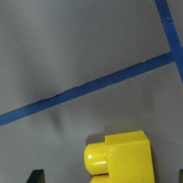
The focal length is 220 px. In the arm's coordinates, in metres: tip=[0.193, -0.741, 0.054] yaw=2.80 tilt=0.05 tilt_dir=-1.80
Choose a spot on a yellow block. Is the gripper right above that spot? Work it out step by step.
Yellow block: pixel (121, 169)
Where the gripper would land: (111, 159)
Error right in the picture ≈ 0.008 m
Error up in the picture ≈ -0.009 m
Picture right, in the arm's axes = (cos(yaw), sin(yaw)) = (cos(2.80), sin(2.80)) = (-0.942, 0.335)
Picture up, in the arm's axes = (-sin(yaw), cos(yaw)) = (-0.335, -0.942)
Move = error right * picture right + error up * picture up = 0.008 * (-0.942, 0.335) + (-0.009) * (-0.335, -0.942) = (-0.005, 0.011) m
Target = tip + move = (0.193, -0.741) + (-0.005, 0.011) = (0.188, -0.730) m
Length of the move = sqrt((-0.005)^2 + 0.011^2) = 0.012 m
Lined up (within 0.02 m)? 0.012 < 0.02, so yes
